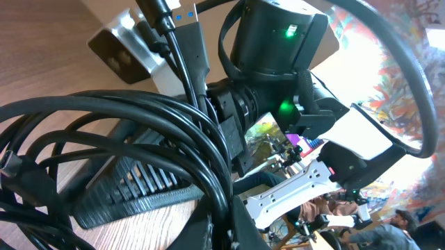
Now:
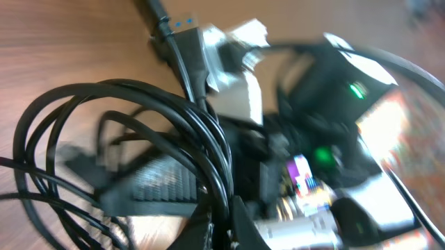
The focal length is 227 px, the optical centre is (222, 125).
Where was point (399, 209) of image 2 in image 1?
[378, 137]
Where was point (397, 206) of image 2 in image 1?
[375, 138]
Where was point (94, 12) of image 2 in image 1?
[32, 42]
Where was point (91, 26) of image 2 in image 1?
[33, 56]
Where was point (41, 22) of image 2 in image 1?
out of view
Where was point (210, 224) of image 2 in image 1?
on the gripper
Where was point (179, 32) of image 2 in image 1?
moved
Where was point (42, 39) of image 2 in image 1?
out of view
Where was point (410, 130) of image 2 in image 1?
[387, 62]
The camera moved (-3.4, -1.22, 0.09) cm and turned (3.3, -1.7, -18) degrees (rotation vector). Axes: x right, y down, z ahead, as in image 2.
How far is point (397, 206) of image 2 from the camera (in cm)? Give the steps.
Match in image 1: (375, 138)
Lens distortion: small
Without the rotation = (375, 138) rotated by (-3.3, 1.7, 18) degrees = (373, 201)
Parallax in x = 373 - 397 = -24 px
Pixels from centre = 373 - 222 = 151 px
Depth = (focal length × move right - pixels from centre × move ahead) / parallax = (227 × (-3.4) - 151 × 0.09) / (-24) = (-771.8 - 13.59) / (-24) = -785.39 / (-24) = 32.7 cm
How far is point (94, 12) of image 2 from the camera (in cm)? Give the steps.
Match in image 1: (32, 42)
Lens distortion: small
Without the rotation = (32, 42) rotated by (-3.3, 1.7, 18) degrees = (79, 7)
Parallax in x = 79 - 94 = -15 px
Pixels from centre = 79 - 222 = -143 px
Depth = (focal length × move right - pixels from centre × move ahead) / parallax = (227 × (-3.4) - (-143) × 0.09) / (-15) = (-771.8 - (-12.87)) / (-15) = -758.93 / (-15) = 50.6 cm
